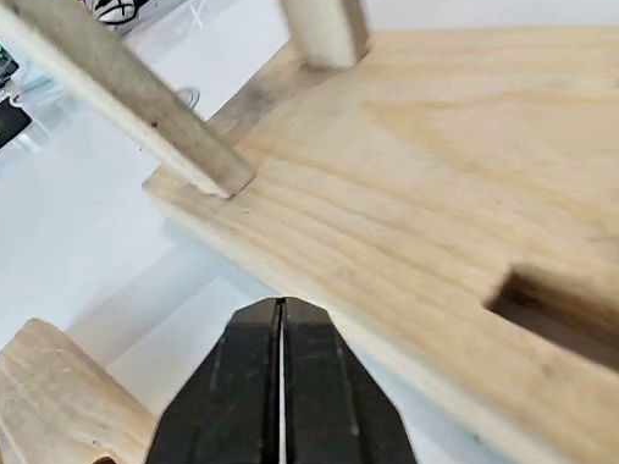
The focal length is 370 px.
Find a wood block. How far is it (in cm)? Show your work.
Pixel: (77, 430)
Opposite edges: (22, 461), (134, 398)
Size in pixels = √((134 - 22)² + (461 - 398)²) = 129 px
Real size ≈ 4.3 cm
Depth = focal length × real size / size in pixels = 370 × 4.3 / 129 = 12.3 cm
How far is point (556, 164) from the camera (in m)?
0.108
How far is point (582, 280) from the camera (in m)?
0.089
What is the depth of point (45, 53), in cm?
11.7
